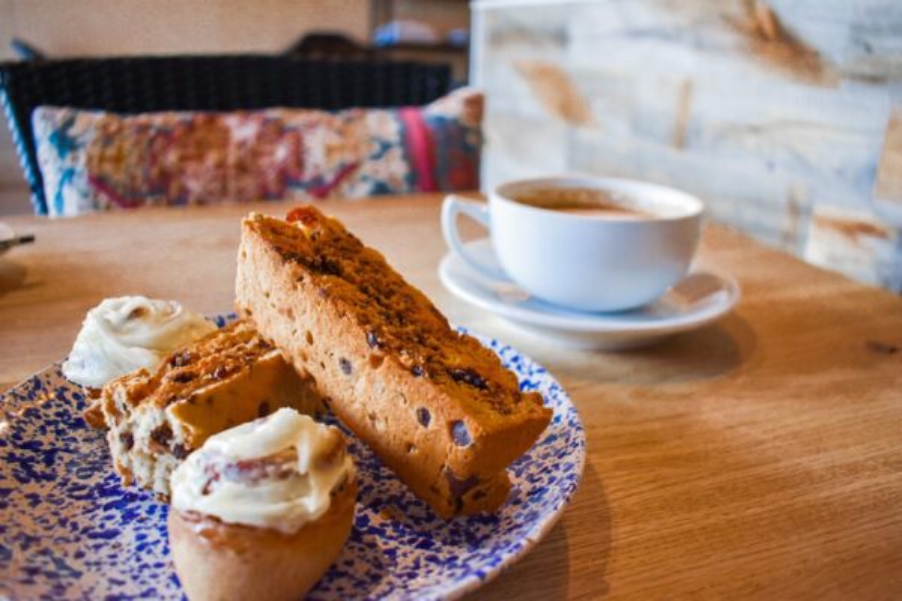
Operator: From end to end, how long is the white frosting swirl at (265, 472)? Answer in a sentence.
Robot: A ruler laid along the white frosting swirl at (265, 472) would read about 0.059 m.
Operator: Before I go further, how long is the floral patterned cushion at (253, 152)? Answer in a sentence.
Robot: Based on the photo, the length of the floral patterned cushion at (253, 152) is estimated at 0.400 m.
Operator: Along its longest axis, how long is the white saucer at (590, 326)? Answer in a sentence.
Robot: From one end to the other, the white saucer at (590, 326) is roughly 0.147 m.
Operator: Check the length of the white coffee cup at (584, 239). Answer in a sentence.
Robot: From one end to the other, the white coffee cup at (584, 239) is roughly 0.127 m.
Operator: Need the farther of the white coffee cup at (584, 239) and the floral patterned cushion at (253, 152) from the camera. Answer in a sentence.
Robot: Between the white coffee cup at (584, 239) and the floral patterned cushion at (253, 152), the more distant from the lens is the floral patterned cushion.
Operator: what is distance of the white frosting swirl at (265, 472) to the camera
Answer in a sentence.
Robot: The white frosting swirl at (265, 472) appears at a camera distance of 0.335 m.
